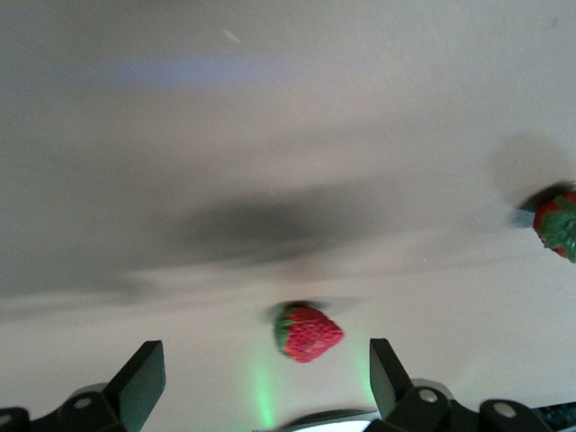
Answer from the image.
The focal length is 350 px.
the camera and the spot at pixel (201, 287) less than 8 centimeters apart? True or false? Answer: False.
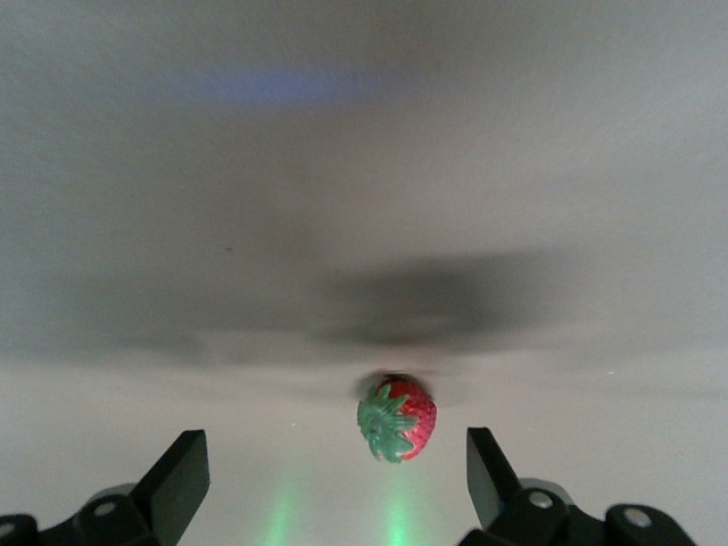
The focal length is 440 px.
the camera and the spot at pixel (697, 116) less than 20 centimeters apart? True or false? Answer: True.
